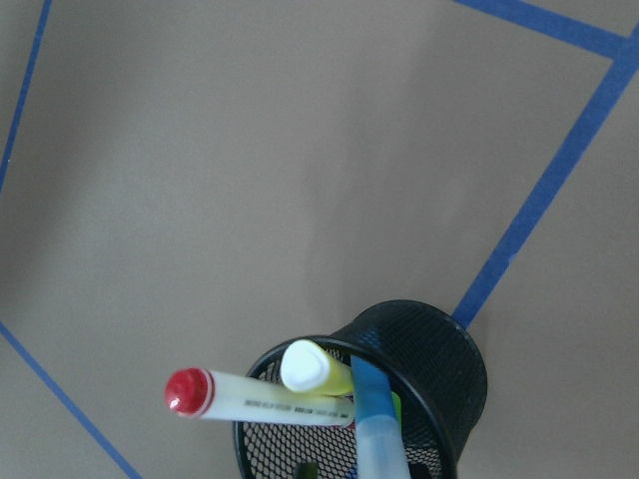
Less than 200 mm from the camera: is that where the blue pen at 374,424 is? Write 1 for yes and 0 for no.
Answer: 1
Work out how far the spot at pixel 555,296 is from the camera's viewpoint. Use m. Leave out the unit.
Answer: 0.218
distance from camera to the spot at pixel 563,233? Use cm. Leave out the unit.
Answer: 21.5
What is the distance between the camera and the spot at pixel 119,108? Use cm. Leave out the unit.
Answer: 34.3
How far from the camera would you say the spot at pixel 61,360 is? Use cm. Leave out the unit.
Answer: 39.6
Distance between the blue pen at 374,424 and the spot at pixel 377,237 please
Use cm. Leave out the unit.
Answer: 12.7
